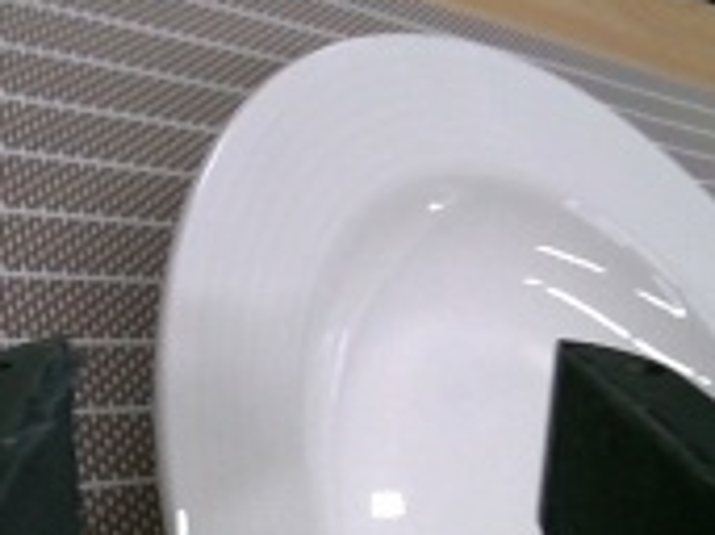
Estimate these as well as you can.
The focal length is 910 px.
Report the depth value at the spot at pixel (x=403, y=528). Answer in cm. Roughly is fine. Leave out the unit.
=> 17
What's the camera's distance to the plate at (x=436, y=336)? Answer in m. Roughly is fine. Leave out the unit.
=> 0.20
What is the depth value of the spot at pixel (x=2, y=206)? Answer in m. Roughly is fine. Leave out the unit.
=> 0.15
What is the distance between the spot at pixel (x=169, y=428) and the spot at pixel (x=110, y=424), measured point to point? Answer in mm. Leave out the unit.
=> 42
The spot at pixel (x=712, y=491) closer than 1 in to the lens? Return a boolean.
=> False
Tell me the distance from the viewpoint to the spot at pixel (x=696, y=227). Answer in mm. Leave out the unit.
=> 241
